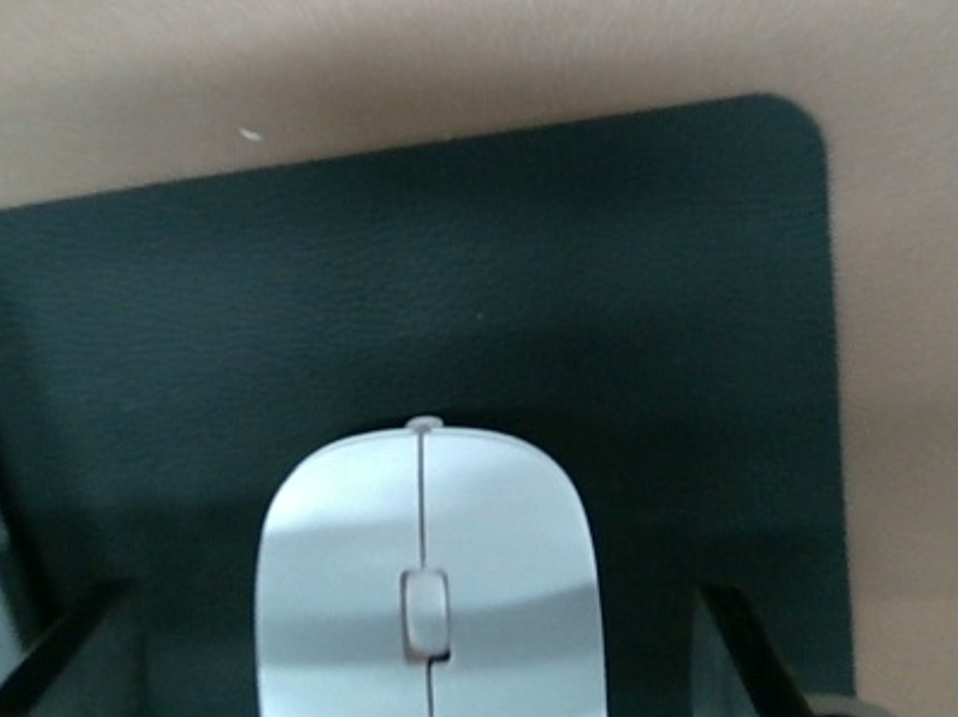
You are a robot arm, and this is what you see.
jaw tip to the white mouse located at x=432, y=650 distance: 1.4 cm
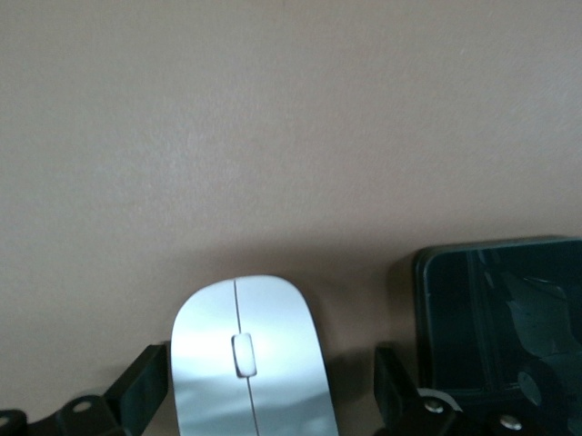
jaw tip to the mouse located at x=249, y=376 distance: 3.7 cm
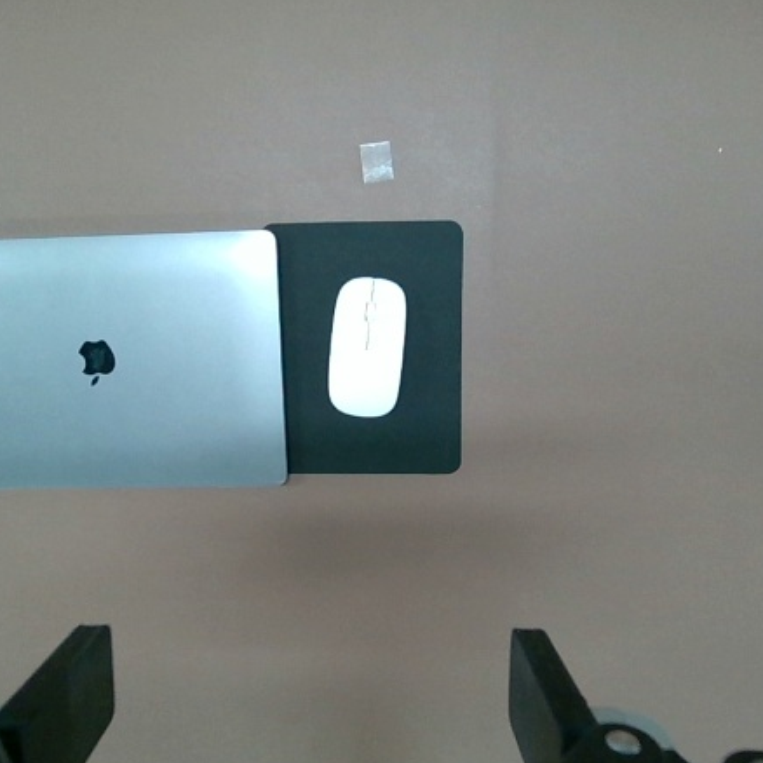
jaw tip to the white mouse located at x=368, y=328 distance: 39.6 cm
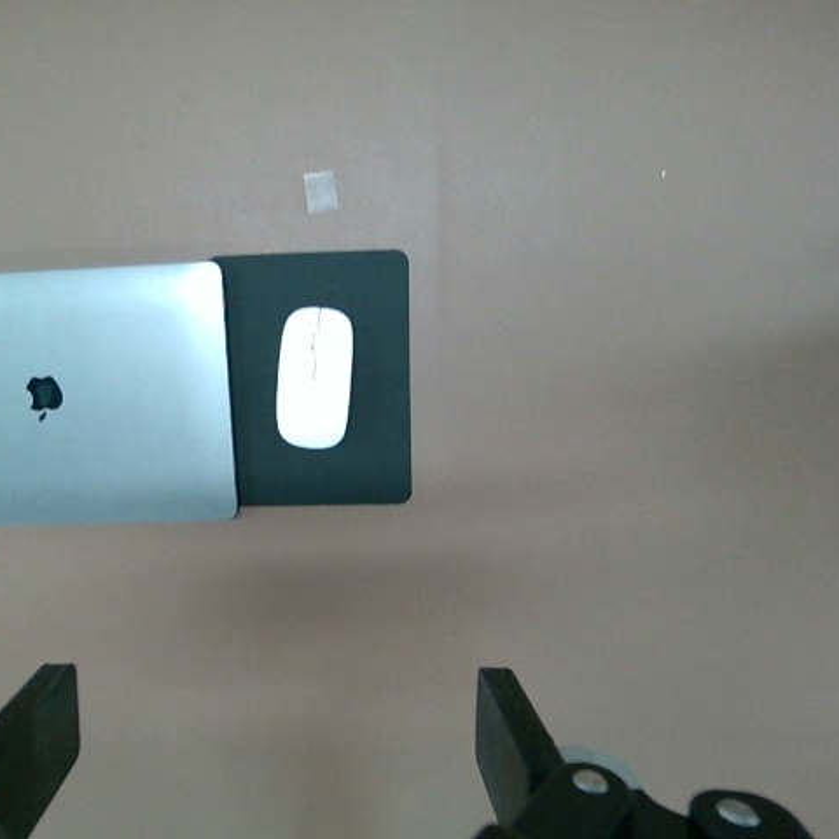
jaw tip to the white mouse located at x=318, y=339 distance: 40.1 cm
